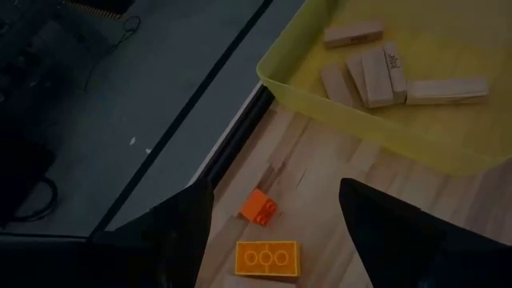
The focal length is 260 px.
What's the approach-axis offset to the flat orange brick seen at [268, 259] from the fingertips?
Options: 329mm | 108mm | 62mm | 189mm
108mm
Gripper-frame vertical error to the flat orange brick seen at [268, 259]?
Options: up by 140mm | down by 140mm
down by 140mm
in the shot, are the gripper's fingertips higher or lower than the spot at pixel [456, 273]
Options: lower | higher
higher
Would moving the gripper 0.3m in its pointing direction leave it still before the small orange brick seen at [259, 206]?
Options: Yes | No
No
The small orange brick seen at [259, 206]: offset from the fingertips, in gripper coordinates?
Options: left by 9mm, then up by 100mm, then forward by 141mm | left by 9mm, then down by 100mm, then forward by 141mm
left by 9mm, then down by 100mm, then forward by 141mm
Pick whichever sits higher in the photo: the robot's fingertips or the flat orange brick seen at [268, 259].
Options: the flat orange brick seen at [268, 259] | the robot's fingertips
the robot's fingertips
